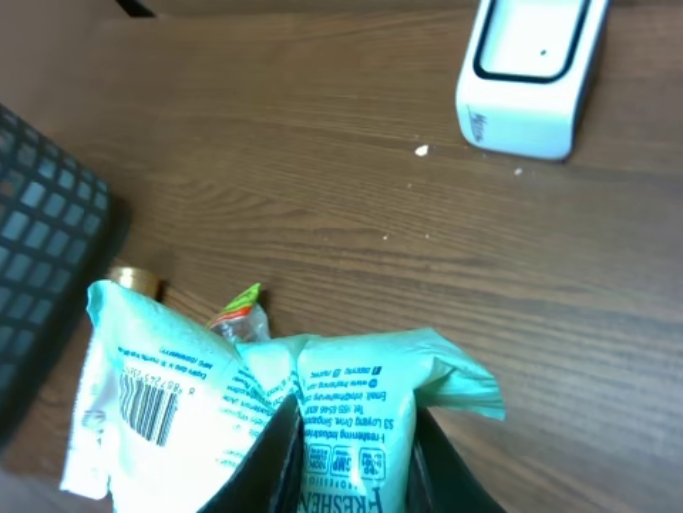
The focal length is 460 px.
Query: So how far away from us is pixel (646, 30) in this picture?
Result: Approx. 14.5 in
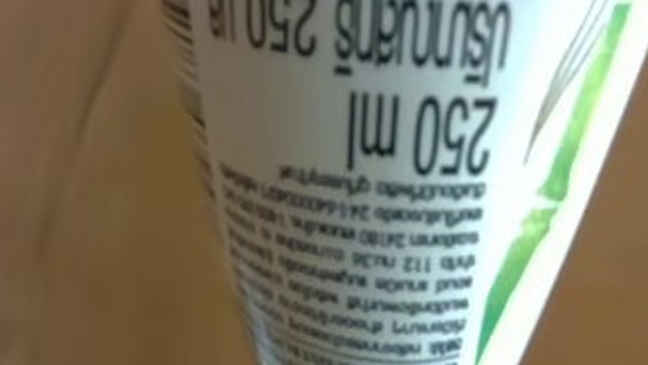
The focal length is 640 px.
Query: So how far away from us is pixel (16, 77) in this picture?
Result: Approx. 8.3 in
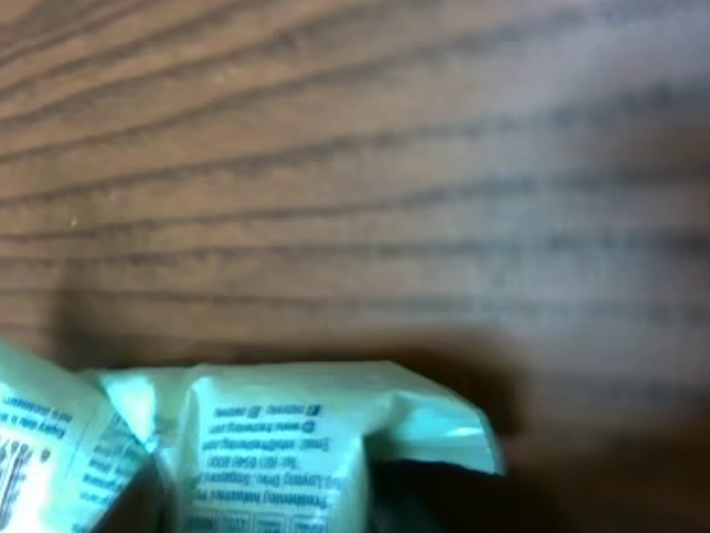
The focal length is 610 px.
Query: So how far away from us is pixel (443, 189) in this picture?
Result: Approx. 3.8 in
